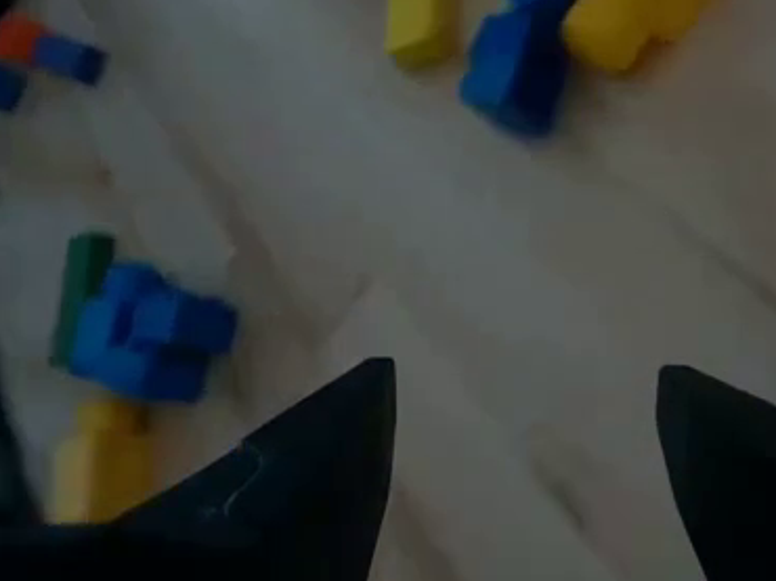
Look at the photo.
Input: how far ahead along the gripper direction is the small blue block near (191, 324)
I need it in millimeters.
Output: About 175 mm along the axis.
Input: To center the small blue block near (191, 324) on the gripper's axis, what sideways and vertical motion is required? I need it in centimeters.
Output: You'd move 13.3 cm to the left and 7.3 cm down.
